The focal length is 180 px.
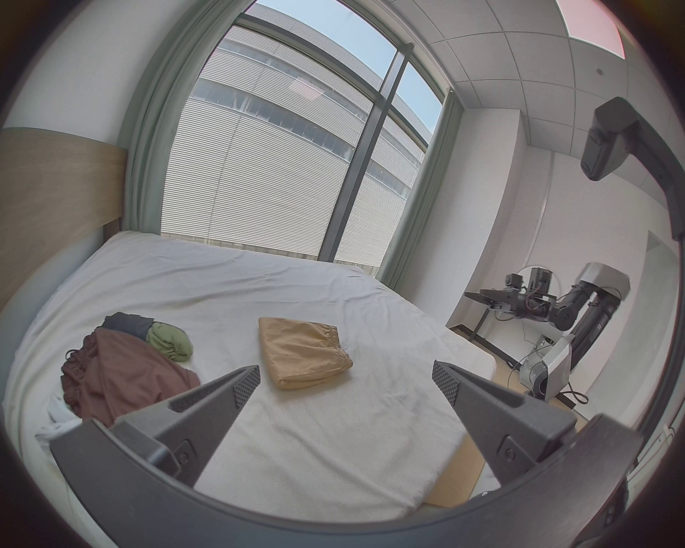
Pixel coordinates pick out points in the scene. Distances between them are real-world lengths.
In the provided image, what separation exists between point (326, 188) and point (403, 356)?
4.686 feet

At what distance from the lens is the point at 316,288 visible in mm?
1032

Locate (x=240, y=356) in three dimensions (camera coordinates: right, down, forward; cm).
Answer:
(-26.9, 21.8, 42.7)

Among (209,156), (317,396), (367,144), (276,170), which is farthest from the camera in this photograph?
(367,144)

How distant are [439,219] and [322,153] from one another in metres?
1.55

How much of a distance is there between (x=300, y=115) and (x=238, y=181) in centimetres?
69.0

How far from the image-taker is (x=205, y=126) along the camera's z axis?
81.4 cm

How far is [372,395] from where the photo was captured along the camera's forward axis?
46.4 cm

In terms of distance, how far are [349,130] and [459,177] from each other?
1455 mm

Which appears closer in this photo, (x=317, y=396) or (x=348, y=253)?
(x=317, y=396)

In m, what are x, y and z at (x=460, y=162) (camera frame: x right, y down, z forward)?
(1.473, -1.399, 1.856)

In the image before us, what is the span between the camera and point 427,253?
214.0cm

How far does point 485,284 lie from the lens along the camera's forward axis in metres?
2.15

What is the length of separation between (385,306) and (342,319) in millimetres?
433

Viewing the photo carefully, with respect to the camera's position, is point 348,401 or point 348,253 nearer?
point 348,401

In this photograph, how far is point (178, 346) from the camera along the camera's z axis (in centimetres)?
32.8

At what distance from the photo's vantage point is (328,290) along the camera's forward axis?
1.06 meters

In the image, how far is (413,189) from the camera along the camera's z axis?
6.227 feet

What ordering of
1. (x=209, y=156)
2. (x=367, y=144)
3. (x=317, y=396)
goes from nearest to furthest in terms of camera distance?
1. (x=317, y=396)
2. (x=209, y=156)
3. (x=367, y=144)

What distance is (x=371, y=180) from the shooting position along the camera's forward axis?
166.5 cm

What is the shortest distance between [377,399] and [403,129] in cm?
234.8

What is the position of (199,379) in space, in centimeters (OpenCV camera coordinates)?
(-32.0, 23.6, 31.4)

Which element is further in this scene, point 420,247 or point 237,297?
point 420,247
